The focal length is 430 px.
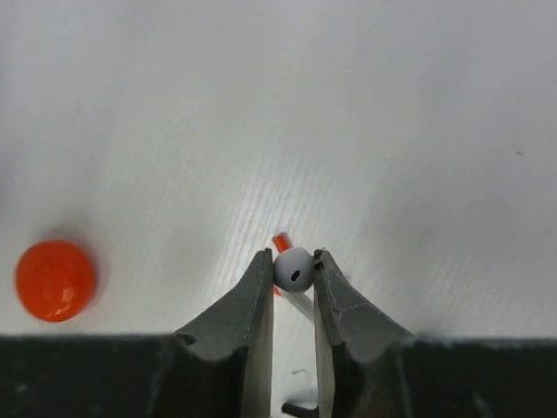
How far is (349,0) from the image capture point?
0.209 m

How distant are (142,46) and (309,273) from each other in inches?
7.05

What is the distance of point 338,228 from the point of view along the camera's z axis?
218 mm

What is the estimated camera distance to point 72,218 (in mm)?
266

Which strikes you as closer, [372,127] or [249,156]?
[372,127]

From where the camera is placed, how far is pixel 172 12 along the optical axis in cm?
23.8

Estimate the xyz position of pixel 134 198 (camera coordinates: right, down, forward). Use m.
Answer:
(-0.084, -0.006, 0.252)

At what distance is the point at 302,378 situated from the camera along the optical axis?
22.9cm

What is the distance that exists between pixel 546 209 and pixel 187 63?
19.8 centimetres

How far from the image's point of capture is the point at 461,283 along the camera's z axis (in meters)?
0.201

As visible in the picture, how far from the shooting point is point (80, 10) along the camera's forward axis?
0.255 meters

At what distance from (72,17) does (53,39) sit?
18mm

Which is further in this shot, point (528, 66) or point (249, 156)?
point (249, 156)

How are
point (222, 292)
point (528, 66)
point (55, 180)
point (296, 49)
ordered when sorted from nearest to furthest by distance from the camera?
point (528, 66) < point (296, 49) < point (222, 292) < point (55, 180)

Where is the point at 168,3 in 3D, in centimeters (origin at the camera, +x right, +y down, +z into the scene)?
(-6.1, -11.4, 23.8)

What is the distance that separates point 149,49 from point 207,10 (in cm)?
4.1

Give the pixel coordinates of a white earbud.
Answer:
[292, 268]

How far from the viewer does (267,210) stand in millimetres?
228
